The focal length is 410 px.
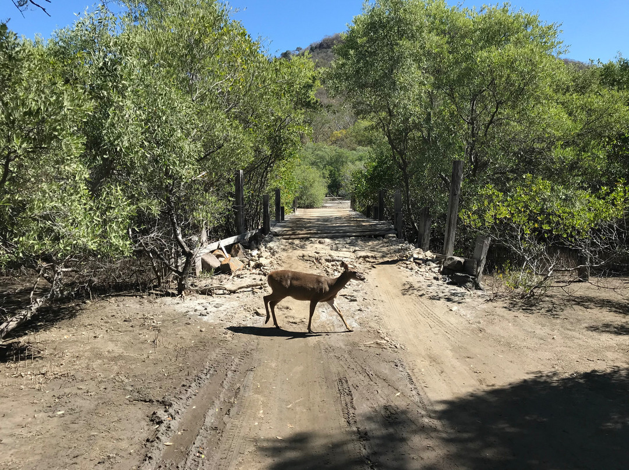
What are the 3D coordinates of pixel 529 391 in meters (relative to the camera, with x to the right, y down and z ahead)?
(2.77, 2.02, 5.30)

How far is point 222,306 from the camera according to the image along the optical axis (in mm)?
8688

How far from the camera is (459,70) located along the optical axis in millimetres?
13969

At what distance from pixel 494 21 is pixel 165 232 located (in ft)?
50.6

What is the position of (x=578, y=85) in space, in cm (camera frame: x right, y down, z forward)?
(1443, -819, 2244)

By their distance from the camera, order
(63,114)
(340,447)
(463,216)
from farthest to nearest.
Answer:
(463,216), (63,114), (340,447)

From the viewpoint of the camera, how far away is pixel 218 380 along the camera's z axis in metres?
5.54

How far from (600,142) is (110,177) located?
54.7 ft

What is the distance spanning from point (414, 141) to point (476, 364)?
12.9 metres

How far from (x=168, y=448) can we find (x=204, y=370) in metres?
1.71

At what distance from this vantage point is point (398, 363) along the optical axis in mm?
6180

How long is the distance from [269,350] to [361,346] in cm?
149

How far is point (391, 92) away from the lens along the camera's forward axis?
14664mm

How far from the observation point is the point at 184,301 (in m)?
8.99

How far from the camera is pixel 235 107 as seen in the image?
41.6 feet

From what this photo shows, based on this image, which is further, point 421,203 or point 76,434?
point 421,203

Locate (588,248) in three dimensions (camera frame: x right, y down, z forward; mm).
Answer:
(6545, 313, 9812)

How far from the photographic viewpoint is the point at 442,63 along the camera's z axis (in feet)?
51.7

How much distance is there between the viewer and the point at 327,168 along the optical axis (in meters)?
44.6

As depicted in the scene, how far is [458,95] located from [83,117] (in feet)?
40.7

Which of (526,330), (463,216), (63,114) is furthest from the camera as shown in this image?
(463,216)

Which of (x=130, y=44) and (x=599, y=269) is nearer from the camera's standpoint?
(x=130, y=44)

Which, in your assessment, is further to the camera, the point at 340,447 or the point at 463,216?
the point at 463,216
